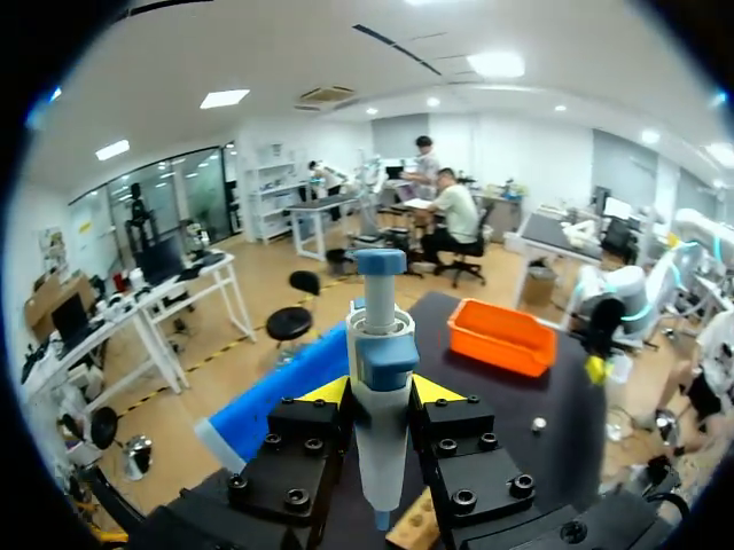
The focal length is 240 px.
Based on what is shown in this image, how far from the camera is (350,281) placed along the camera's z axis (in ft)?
8.800

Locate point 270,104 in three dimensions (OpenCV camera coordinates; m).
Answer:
(-1.857, -3.105, 2.971)

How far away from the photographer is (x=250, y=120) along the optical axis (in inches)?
129.16

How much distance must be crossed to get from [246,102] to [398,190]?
2925mm

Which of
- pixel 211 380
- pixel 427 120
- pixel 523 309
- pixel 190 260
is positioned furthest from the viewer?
pixel 427 120

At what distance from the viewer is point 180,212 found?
377.2 centimetres

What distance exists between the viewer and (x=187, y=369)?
1.455 m

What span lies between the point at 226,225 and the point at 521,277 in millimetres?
5789

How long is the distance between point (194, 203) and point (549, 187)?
24.523ft

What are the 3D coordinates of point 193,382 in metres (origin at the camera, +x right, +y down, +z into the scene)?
(-1.417, 0.728, 1.351)

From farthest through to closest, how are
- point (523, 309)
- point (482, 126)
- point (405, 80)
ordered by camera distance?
point (482, 126), point (405, 80), point (523, 309)

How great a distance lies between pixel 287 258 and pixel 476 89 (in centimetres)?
395.3

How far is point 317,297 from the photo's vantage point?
7.853 feet

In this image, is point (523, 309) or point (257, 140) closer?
point (523, 309)

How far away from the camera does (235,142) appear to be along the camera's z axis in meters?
3.429

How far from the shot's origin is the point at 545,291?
78.08 inches

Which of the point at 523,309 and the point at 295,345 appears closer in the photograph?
the point at 295,345

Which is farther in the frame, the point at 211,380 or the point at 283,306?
the point at 283,306

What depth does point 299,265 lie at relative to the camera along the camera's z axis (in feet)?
10.346

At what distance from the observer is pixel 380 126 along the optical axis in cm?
532.5

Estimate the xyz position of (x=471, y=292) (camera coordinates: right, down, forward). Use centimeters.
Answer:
(93.0, 6.0, 232.4)

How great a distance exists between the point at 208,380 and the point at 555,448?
199.3 cm

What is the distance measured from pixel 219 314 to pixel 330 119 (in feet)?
15.904
